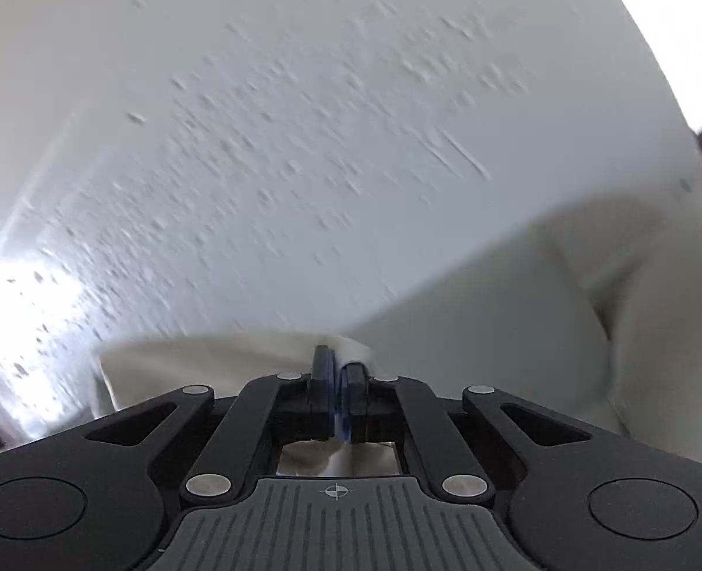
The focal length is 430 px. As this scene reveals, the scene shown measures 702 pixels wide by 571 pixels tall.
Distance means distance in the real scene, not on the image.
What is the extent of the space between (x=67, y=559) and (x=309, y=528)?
0.110 feet

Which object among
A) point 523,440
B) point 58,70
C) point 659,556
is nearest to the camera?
point 659,556

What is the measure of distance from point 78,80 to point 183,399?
0.454 m

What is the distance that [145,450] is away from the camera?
0.215 ft

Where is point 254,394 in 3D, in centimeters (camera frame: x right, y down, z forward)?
(-2.1, 2.4, 9.2)

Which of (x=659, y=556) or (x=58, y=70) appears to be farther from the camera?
(x=58, y=70)

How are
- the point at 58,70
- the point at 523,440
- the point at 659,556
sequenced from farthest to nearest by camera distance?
the point at 58,70
the point at 523,440
the point at 659,556

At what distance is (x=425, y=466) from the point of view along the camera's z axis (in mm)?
65

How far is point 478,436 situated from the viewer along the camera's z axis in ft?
0.270

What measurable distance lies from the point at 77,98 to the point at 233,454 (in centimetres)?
47.7

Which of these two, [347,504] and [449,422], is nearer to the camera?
[347,504]

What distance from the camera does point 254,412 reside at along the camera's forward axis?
0.274ft

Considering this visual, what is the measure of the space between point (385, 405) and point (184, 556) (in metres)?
0.063

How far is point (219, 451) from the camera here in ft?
0.224

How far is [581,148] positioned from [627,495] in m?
0.450

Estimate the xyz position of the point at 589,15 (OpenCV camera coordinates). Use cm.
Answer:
(25.8, -28.4, 34.5)

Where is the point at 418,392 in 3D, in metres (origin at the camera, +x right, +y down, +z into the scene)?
(0.015, 0.024, 0.095)

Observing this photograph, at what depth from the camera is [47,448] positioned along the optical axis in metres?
0.060

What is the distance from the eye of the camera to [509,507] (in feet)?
0.181

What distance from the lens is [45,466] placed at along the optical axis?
0.055 metres

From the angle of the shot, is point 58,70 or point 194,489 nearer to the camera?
point 194,489

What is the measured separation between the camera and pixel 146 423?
0.079 metres
